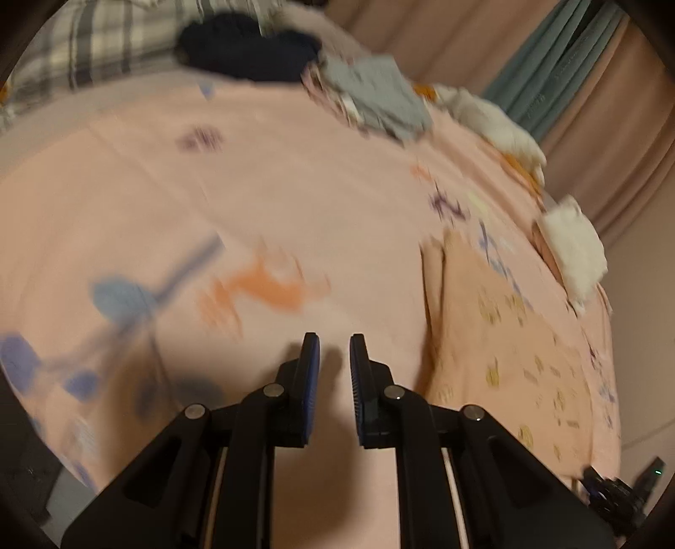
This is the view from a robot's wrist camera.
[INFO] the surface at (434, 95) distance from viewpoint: 86.2 centimetres.
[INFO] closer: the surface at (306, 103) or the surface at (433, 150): The surface at (306, 103).
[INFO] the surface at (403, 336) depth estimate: 17.7 centimetres.
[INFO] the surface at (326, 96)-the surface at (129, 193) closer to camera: The surface at (129, 193).
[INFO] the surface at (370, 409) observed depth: 7.4 centimetres.
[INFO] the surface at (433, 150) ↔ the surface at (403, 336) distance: 53.3 centimetres.
